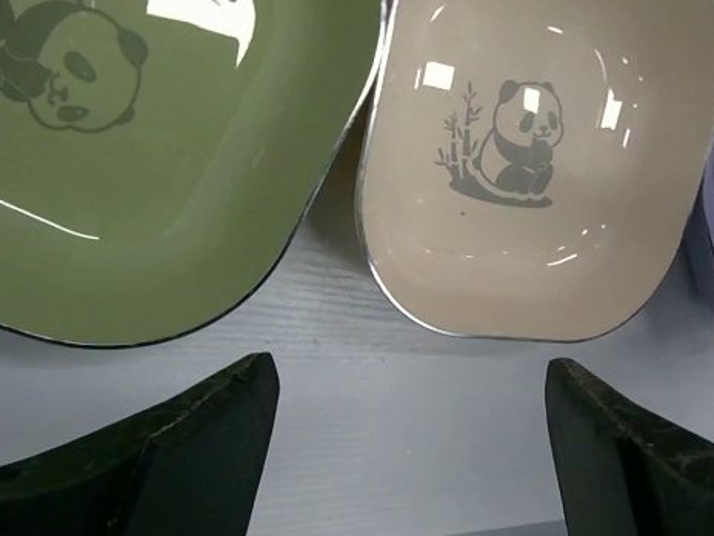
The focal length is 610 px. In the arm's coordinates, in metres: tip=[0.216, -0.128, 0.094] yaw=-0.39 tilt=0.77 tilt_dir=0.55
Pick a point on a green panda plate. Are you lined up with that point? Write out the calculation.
Green panda plate: pixel (159, 83)
Spot straight below the gripper: (305, 292)
Offset right in the picture ≈ -0.041 m
Offset up in the picture ≈ 0.070 m
Picture right, in the arm's axes = (cos(yaw), sin(yaw)) = (cos(-0.39), sin(-0.39)) = (0.925, -0.380)
Picture up, in the arm's axes = (-sin(yaw), cos(yaw)) = (0.380, 0.925)
Move = offset right × picture right + offset up × picture up = -0.041 × (0.925, -0.380) + 0.070 × (0.380, 0.925) = (-0.011, 0.080) m
Goal = tip + move = (0.216, -0.128) + (-0.011, 0.080) = (0.205, -0.048) m
Length of the move = √((-0.011)² + 0.080²) = 0.081 m
Lined up (within 0.02 m)? 0.081 ≥ 0.02, so no
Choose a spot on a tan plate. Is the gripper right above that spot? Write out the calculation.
Tan plate: pixel (550, 94)
Spot straight below the gripper: (305, 292)
Offset right in the picture ≈ 0.102 m
Offset up in the picture ≈ 0.070 m
Picture right, in the arm's axes = (cos(yaw), sin(yaw)) = (cos(-0.39), sin(-0.39)) = (0.925, -0.380)
Picture up, in the arm's axes = (-sin(yaw), cos(yaw)) = (0.380, 0.925)
Move = offset right × picture right + offset up × picture up = 0.102 × (0.925, -0.380) + 0.070 × (0.380, 0.925) = (0.121, 0.026) m
Goal = tip + move = (0.216, -0.128) + (0.121, 0.026) = (0.337, -0.102) m
Length of the move = √(0.121² + 0.026²) = 0.124 m
Lined up (within 0.02 m)? 0.124 ≥ 0.02, so no
